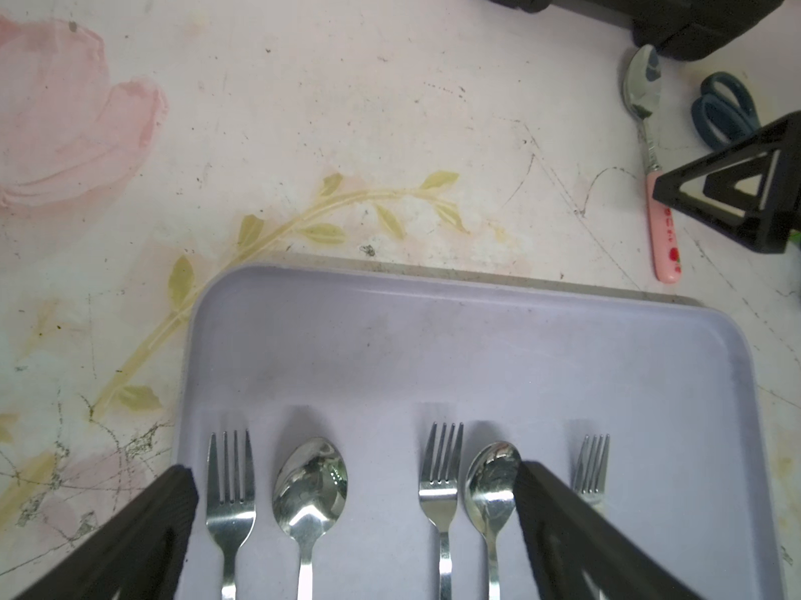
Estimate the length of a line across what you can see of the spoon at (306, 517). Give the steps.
True size: about 3.3 cm
Opposite edges: (272, 507), (332, 525)
Apparent size = sqrt((332 - 272)^2 + (525 - 507)^2) = 63 px
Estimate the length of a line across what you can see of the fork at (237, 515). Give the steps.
True size: about 2.4 cm
Opposite edges: (206, 515), (255, 515)
Apparent size = 255 - 206 = 49 px
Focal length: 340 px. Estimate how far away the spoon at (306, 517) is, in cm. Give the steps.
Depth = focal length * true size / apparent size = 340 * 3.3 / 63 = 17.8 cm
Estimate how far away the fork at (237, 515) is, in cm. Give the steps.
Depth = focal length * true size / apparent size = 340 * 2.4 / 49 = 16.7 cm
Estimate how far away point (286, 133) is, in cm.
21.3
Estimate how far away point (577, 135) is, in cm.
26.0
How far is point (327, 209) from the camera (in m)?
0.211
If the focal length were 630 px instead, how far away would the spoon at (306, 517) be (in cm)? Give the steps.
Depth = focal length * true size / apparent size = 630 * 3.3 / 63 = 33.0 cm
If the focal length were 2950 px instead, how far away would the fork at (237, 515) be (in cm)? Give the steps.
Depth = focal length * true size / apparent size = 2950 * 2.4 / 49 = 144.5 cm
